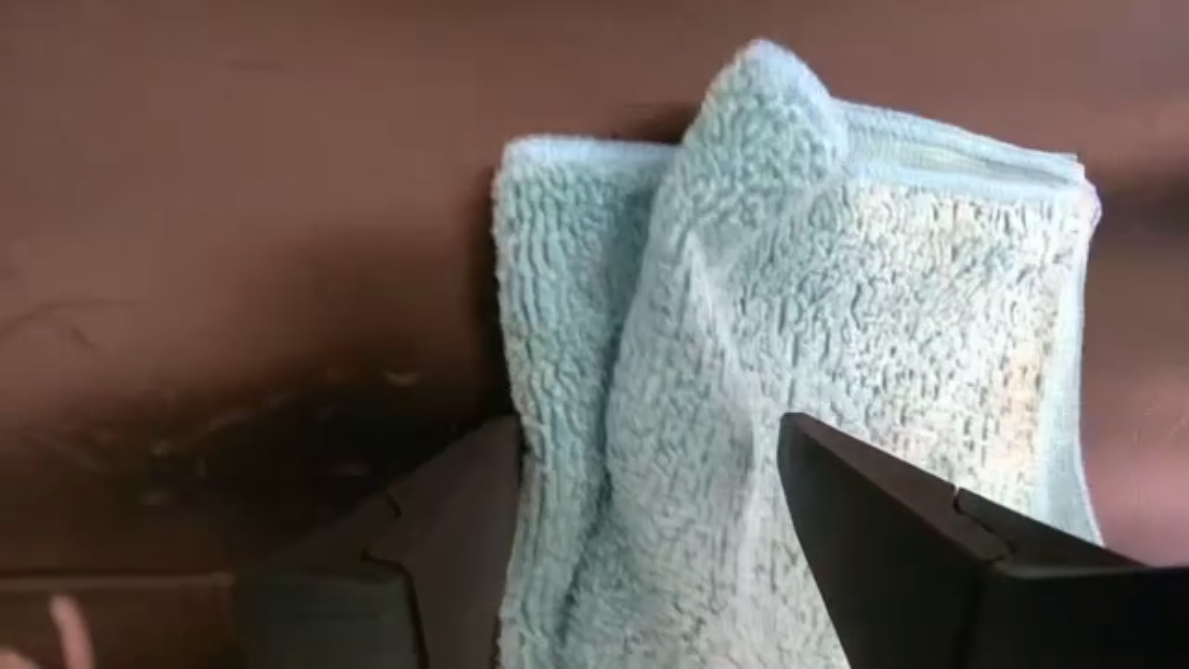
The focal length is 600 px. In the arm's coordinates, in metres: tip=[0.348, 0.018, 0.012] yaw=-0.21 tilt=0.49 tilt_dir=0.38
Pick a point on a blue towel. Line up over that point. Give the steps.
Blue towel: at (820, 266)
Where the gripper would land: (655, 445)
Offset right in the image ≈ 0.039 m
Offset up in the image ≈ 0.033 m
Image right, in the arm's axes = (cos(yaw), sin(yaw)) = (cos(-0.21), sin(-0.21)) = (0.978, -0.208)
Image up, in the arm's axes = (-sin(yaw), cos(yaw)) = (0.208, 0.978)
Move = offset right × image right + offset up × image up = 0.039 × (0.978, -0.208) + 0.033 × (0.208, 0.978) = (0.045, 0.024) m
Goal = tip + move = (0.348, 0.018) + (0.045, 0.024) = (0.393, 0.042) m
Distance to move = √(0.045² + 0.024²) = 0.051 m
Lined up before the move (within 0.02 m)? 0.051 ≥ 0.02, so no
